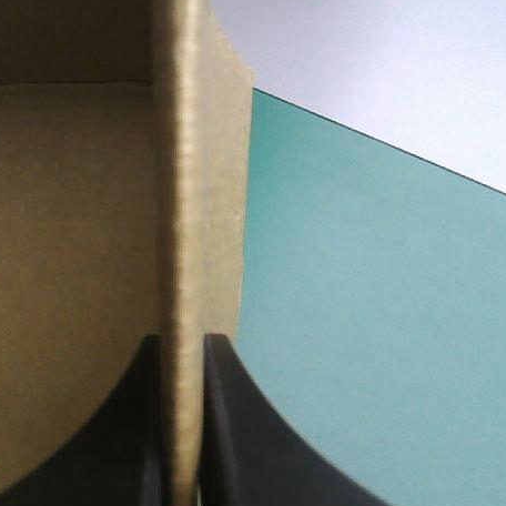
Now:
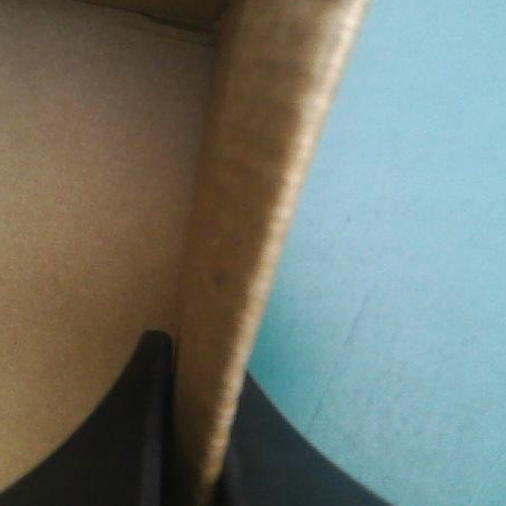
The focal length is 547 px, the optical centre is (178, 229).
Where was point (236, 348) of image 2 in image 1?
moved
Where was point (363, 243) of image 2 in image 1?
hidden
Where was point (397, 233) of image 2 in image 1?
[331, 446]
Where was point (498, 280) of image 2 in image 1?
[402, 498]
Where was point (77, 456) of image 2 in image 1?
on the gripper
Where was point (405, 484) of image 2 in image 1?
out of view
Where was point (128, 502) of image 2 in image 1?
on the gripper
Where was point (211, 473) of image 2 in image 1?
on the gripper
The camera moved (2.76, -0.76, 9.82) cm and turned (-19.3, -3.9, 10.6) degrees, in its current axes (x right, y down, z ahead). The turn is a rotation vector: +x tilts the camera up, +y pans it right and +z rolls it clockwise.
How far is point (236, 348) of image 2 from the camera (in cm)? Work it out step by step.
Match in image 1: it moved, so can't triangulate
Estimated depth ≈ 7.6 cm
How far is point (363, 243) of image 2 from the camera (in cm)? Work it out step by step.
Match in image 1: hidden, so can't triangulate
Estimated depth ≈ 26.4 cm
